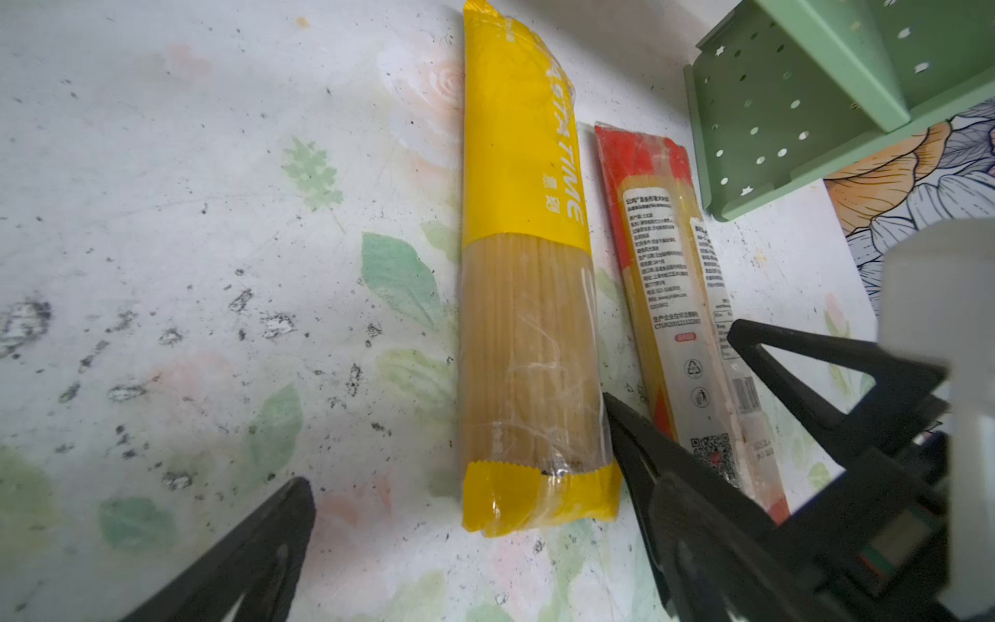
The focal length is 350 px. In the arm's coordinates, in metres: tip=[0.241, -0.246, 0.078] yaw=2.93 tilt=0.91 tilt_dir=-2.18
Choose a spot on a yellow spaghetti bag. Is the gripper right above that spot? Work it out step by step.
Yellow spaghetti bag: at (544, 476)
Where the gripper would land: (410, 477)
Error right in the picture ≈ 0.043 m
Error up in the picture ≈ 0.002 m
Picture right, in the arm's axes = (cos(yaw), sin(yaw)) = (cos(2.93), sin(2.93)) = (-0.978, 0.210)
Picture up, in the arm's axes = (-sin(yaw), cos(yaw)) = (-0.210, -0.978)
Move = error right × picture right + error up × picture up = 0.043 × (-0.978, 0.210) + 0.002 × (-0.210, -0.978) = (-0.042, 0.007) m
Target = tip + move = (0.241, -0.246) + (-0.042, 0.007) = (0.199, -0.239) m
Distance to move = √((-0.042)² + 0.007²) = 0.043 m
Lined up (within 0.02 m)? 0.043 ≥ 0.02, so no
